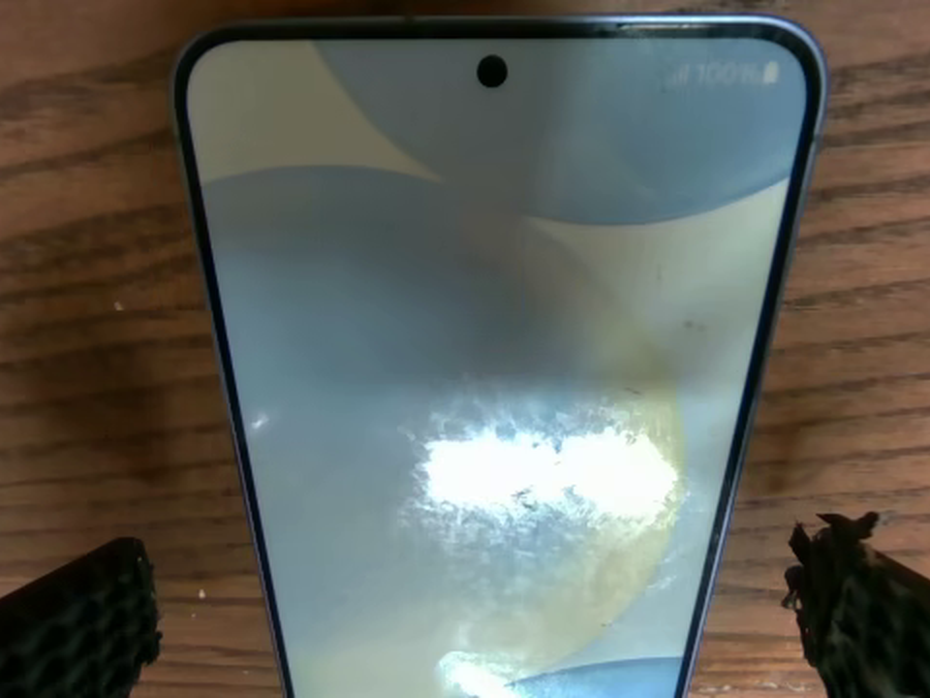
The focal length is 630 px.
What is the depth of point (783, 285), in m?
0.082
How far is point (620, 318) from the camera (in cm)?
8.3
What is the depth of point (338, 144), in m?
0.074
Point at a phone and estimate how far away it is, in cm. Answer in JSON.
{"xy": [495, 192], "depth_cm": 7.6}
